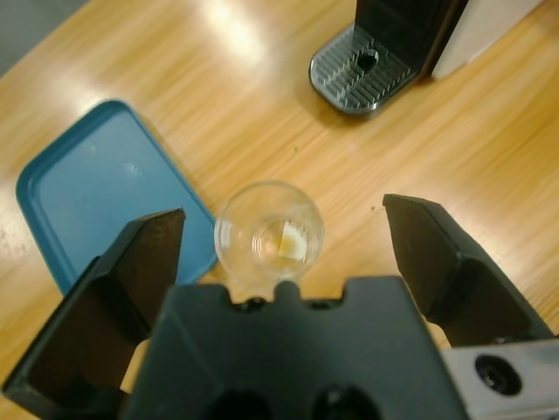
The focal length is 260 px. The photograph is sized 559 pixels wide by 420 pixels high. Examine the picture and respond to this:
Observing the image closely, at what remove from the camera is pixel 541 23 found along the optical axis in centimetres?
24.7

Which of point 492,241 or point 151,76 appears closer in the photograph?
point 492,241

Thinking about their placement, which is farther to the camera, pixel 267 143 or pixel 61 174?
pixel 61 174

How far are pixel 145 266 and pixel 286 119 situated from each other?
0.745 feet

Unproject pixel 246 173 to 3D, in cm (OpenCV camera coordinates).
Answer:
(-4.0, -5.5, 26.6)

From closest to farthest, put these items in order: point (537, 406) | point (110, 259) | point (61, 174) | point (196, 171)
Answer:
point (537, 406) → point (110, 259) → point (196, 171) → point (61, 174)

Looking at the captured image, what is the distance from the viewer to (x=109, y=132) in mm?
299

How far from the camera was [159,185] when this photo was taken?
0.912 ft

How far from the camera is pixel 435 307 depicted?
8.4cm

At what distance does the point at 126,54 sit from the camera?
0.318 m

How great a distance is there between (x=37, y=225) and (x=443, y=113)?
17.64 inches

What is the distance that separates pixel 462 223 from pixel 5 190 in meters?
0.510

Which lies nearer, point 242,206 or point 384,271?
point 384,271

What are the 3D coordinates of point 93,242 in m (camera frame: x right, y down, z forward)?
(-0.208, 0.017, 0.279)

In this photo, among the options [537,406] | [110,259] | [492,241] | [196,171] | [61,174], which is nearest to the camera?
[537,406]

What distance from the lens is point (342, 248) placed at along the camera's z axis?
0.781ft

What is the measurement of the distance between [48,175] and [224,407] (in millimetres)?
389

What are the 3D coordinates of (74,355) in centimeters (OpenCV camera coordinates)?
(-5.1, 3.1, 6.1)

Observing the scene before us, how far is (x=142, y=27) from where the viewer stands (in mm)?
322

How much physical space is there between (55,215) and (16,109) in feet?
0.581

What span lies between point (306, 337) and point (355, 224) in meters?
0.204

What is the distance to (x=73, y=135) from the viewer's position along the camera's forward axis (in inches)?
11.84

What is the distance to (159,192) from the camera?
0.277 metres
